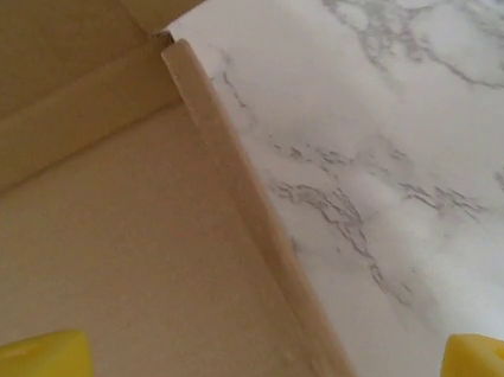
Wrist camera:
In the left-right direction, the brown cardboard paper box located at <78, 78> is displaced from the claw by 5.7 cm to the left.
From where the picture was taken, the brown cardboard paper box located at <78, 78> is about 13.9 cm away.
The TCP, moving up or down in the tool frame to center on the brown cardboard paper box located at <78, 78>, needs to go 4.0 cm up.
